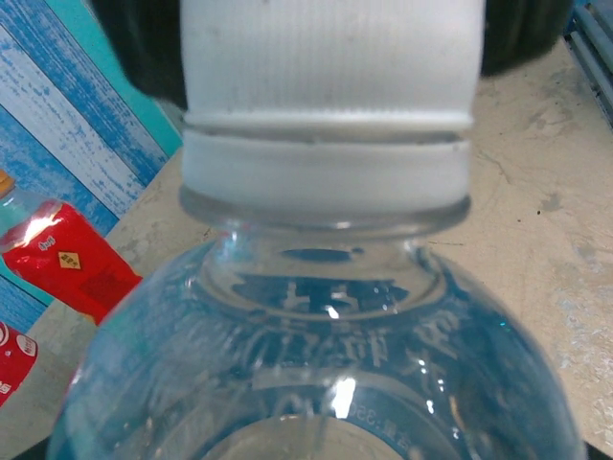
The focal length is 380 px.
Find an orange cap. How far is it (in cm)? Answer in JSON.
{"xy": [7, 182], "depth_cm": 25.4}
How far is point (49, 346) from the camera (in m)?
0.471
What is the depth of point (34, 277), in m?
0.262
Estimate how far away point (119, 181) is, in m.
0.702
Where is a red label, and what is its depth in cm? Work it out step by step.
Location: (58, 253)
Endpoints: (25, 222), (113, 306)
Size in pixels = √((113 - 25)² + (306 - 222)²) = 122 px
Actual size ≈ 8.8 cm
Depth = focal length · actual size / size in pixels = 380 · 8.8 / 122 = 27.4 cm
